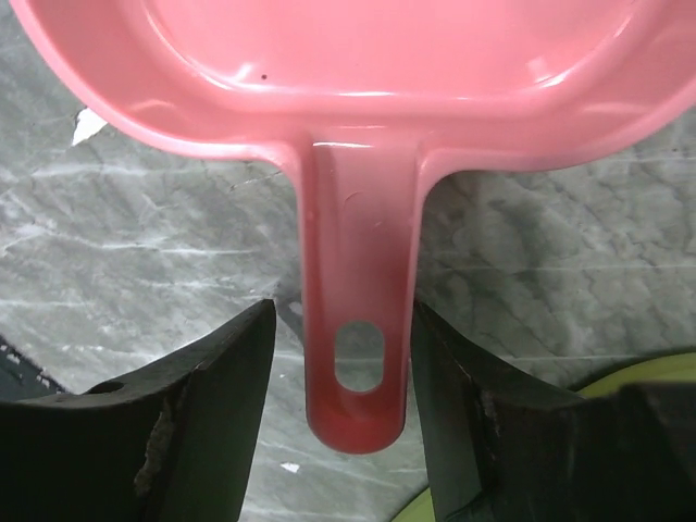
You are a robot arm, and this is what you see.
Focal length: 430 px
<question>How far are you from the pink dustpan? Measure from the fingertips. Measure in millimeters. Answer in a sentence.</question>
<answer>The fingertips are 71mm from the pink dustpan.</answer>
